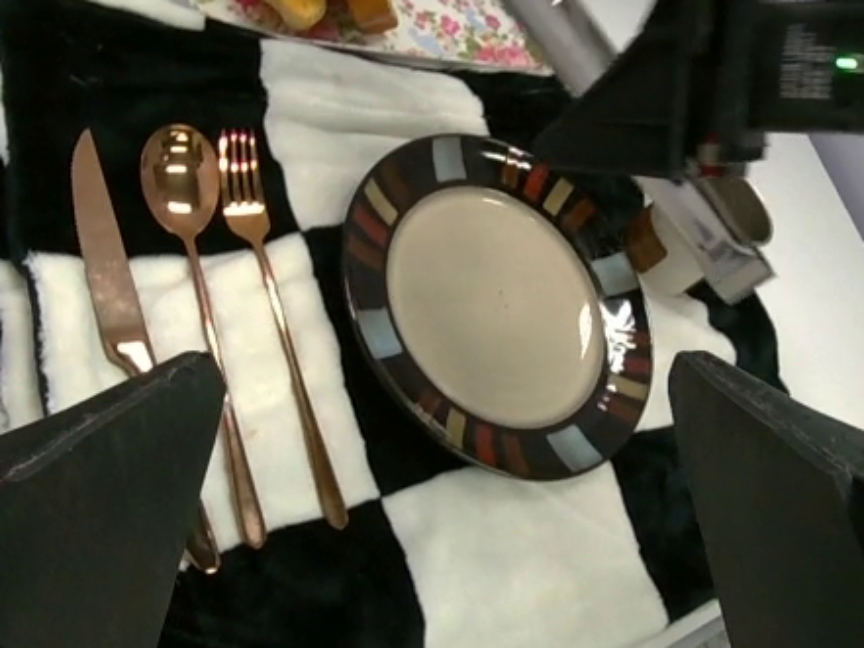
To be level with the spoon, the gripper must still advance 8.0 in.
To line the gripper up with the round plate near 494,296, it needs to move 0.8 in right.
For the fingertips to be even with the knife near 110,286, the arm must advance 5.3 in.
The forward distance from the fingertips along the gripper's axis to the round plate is 8.2 in.
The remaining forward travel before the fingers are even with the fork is 7.9 in.
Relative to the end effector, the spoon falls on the left.
